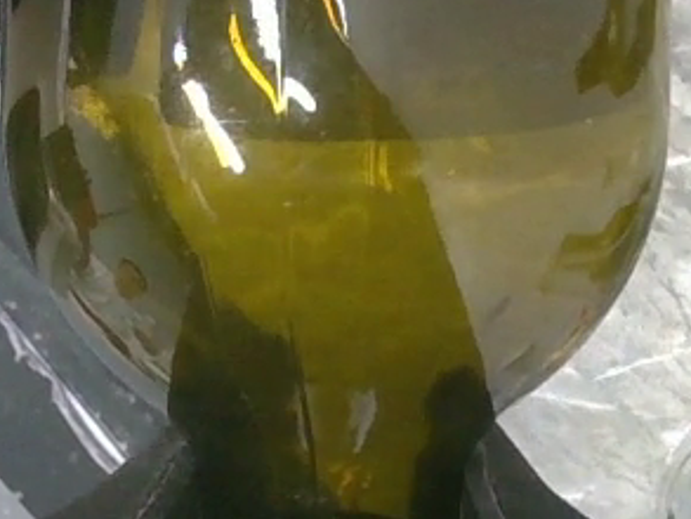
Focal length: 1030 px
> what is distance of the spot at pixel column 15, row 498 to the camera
Around 46.0 centimetres.
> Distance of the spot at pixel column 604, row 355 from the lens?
Around 40.7 centimetres.
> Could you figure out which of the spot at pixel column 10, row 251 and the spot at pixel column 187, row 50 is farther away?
The spot at pixel column 10, row 251.
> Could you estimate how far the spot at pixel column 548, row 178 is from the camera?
Around 9.9 centimetres.
